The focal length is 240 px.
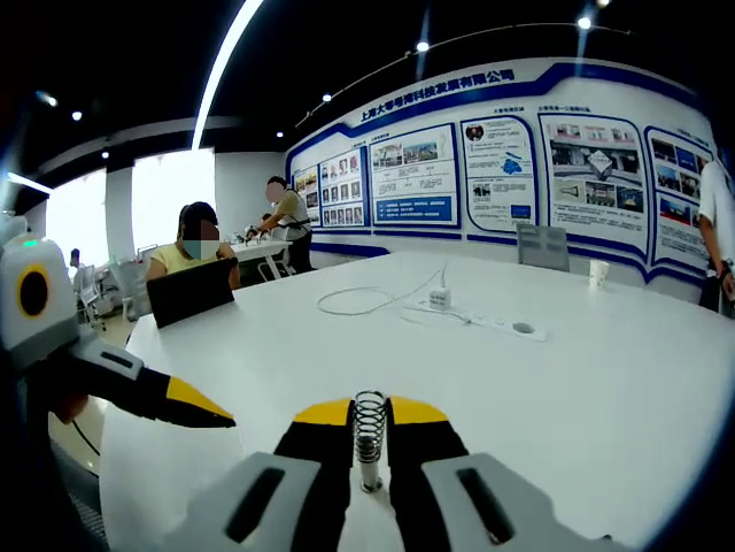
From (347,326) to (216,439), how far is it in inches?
11.25

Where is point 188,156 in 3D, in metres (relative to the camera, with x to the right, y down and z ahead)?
(-3.216, -2.241, 2.890)

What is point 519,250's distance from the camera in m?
1.470

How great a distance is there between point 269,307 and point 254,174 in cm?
454.8

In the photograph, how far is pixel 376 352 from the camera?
0.326 meters

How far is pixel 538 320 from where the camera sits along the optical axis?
14.59 inches

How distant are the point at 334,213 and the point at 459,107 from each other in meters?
2.348

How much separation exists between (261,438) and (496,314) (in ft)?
1.398

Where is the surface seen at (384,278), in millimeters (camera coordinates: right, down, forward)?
(36, -16, 706)

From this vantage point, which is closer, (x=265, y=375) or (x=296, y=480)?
(x=296, y=480)

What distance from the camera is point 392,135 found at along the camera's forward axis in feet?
7.941

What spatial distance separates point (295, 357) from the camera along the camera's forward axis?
31.6 centimetres

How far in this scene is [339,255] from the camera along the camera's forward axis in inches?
145.59

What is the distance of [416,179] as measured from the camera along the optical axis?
2381mm

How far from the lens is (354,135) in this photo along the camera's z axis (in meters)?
2.823

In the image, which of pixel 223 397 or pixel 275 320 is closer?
pixel 223 397

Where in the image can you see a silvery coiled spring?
(369, 428)

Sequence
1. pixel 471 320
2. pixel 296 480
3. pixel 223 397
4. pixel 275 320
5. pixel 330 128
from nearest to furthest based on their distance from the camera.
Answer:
pixel 296 480 → pixel 223 397 → pixel 471 320 → pixel 275 320 → pixel 330 128
